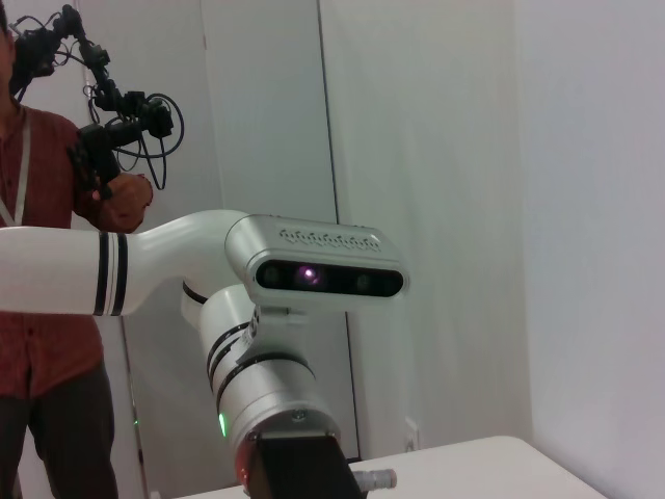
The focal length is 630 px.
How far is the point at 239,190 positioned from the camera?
2.001 metres

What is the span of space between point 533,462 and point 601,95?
1.438 feet

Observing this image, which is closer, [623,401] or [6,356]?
[623,401]

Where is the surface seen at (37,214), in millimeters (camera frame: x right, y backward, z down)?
(-557, -1176, -68)

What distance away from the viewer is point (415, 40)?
138.1cm

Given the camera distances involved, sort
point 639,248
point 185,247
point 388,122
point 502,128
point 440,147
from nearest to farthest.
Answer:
point 185,247 < point 639,248 < point 502,128 < point 440,147 < point 388,122

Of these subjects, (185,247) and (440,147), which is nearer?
(185,247)

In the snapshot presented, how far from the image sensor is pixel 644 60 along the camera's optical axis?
57.8 cm

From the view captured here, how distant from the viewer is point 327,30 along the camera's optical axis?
193.1 cm

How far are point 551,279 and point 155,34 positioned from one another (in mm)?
1602

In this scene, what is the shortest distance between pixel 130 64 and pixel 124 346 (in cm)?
87.9

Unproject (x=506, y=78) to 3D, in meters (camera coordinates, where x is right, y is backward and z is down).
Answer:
(0.279, -1.057, -0.289)

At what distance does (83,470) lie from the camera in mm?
1269

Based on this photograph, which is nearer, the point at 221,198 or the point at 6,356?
the point at 6,356

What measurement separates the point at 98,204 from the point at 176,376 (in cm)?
95.1

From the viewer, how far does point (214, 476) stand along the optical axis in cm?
207.5

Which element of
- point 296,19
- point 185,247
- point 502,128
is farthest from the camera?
point 296,19

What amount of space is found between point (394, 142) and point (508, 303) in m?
0.584

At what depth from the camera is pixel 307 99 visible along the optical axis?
6.510 ft

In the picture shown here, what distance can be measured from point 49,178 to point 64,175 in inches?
1.23

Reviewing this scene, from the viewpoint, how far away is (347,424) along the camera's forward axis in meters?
2.119

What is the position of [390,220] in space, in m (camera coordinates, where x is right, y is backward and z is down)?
(0.131, -1.609, -0.078)

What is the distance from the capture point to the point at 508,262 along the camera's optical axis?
3.558ft
